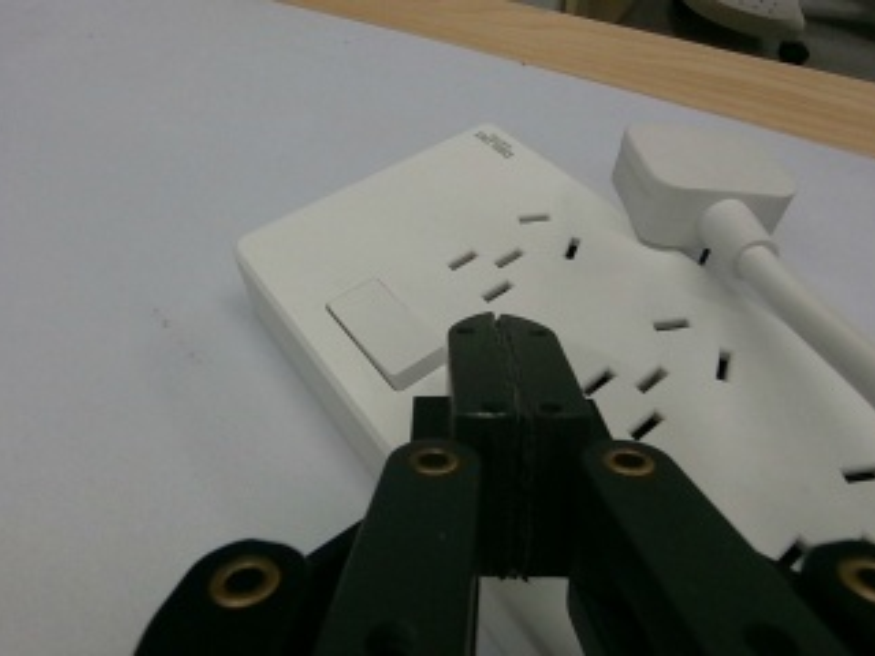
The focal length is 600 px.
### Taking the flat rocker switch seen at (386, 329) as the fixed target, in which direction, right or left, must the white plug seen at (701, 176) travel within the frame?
left

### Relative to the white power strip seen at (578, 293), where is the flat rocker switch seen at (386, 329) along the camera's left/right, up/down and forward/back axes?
4.3 cm to the left; 0.8 cm down; 0.6 cm back

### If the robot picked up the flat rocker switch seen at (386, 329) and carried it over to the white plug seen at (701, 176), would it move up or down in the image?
up

